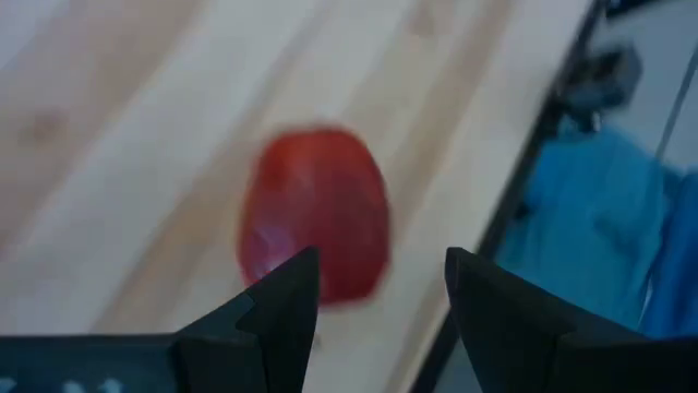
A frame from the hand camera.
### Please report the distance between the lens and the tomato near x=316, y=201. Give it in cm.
13.8 cm.

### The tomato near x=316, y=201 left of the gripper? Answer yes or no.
Yes.

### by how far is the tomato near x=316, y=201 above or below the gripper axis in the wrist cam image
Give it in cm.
Up 0.8 cm.

